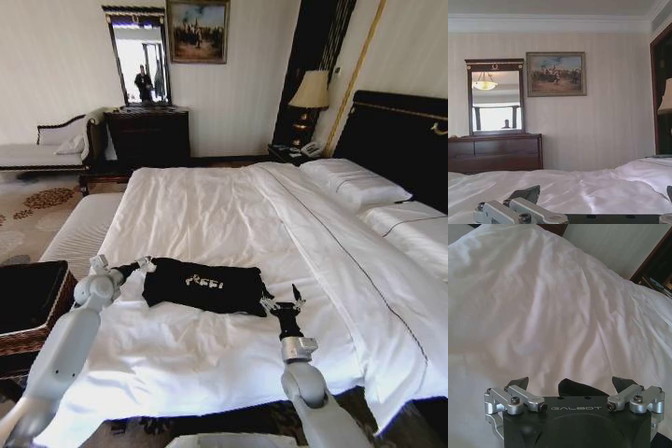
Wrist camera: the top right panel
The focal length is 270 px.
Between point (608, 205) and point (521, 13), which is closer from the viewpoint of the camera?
point (608, 205)

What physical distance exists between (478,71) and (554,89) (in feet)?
3.276

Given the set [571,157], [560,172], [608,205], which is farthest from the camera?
[571,157]

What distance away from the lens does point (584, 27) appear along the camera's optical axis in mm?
3766

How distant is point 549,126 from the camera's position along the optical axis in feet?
11.835

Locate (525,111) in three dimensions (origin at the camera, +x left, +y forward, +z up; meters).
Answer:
(0.443, 3.619, 0.008)

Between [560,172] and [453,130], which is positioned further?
[453,130]

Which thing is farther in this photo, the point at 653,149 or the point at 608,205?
the point at 653,149

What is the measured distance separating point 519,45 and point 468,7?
731 millimetres

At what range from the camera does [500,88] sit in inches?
142.12

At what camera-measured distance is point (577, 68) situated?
12.112 feet

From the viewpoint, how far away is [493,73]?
11.890 feet

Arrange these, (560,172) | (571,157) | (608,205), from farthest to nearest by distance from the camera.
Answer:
1. (571,157)
2. (560,172)
3. (608,205)

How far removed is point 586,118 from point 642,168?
2.500m

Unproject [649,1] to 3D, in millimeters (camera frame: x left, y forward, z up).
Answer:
(-1147, 3384, 1407)

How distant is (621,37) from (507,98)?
1.780 metres

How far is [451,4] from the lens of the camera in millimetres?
3422

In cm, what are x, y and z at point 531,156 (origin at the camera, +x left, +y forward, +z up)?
(31.6, 309.1, -51.4)

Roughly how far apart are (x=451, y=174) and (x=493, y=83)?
7.075ft

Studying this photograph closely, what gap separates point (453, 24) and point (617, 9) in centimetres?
214.7

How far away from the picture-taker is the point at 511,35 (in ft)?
12.227

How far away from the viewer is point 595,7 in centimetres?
351.8

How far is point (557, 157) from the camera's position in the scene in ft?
11.694
